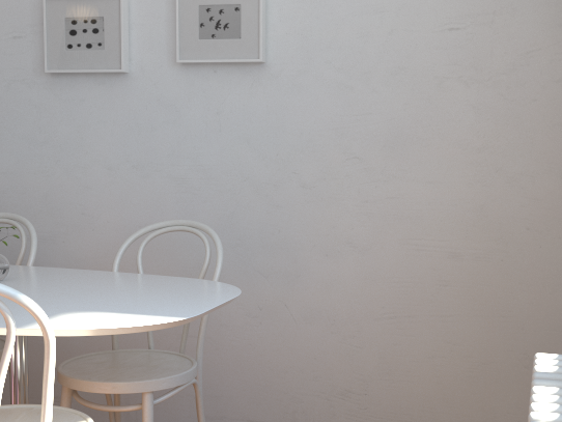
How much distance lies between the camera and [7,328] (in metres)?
1.82

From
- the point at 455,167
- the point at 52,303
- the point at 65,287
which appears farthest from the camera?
the point at 455,167

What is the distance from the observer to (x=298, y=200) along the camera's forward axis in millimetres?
3179

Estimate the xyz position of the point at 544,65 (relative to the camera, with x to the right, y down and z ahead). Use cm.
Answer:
(84, -46, 291)

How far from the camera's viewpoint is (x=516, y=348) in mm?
2998

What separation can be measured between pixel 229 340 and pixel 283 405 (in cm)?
30

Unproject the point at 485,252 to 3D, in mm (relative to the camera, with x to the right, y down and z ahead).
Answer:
(676, 137, 3006)

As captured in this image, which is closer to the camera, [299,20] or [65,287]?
[65,287]

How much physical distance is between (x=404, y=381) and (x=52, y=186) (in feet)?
4.84

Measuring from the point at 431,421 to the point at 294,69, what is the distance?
4.22ft

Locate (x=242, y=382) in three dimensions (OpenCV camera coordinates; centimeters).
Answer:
(-14, 61, 329)

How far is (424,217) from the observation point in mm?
3056

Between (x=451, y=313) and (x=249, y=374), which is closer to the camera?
(x=451, y=313)

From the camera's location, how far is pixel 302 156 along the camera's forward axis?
125 inches

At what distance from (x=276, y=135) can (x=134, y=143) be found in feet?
1.75

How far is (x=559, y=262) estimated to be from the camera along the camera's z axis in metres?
2.94

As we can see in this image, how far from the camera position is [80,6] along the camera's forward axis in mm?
3311

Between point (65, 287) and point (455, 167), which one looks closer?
point (65, 287)

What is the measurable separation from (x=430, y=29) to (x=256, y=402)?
4.69 feet

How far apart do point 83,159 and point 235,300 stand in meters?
0.77

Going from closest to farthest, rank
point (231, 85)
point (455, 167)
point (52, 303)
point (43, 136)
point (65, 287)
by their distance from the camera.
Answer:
point (52, 303), point (65, 287), point (455, 167), point (231, 85), point (43, 136)

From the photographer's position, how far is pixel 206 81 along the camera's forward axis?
324 centimetres

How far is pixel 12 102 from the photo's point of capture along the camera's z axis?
3467mm
